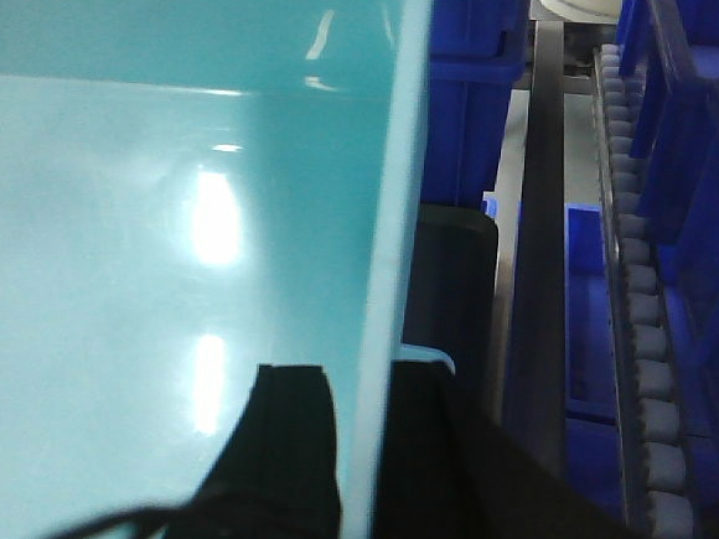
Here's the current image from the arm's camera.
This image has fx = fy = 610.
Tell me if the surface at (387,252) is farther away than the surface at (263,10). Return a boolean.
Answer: False
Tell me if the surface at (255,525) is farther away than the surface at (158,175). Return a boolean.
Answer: False
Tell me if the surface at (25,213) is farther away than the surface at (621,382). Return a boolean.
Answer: False
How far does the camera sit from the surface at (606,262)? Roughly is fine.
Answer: ~619 millimetres.
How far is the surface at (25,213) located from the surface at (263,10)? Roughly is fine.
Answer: ~108 millimetres.
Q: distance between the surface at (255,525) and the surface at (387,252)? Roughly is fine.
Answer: ~53 millimetres.
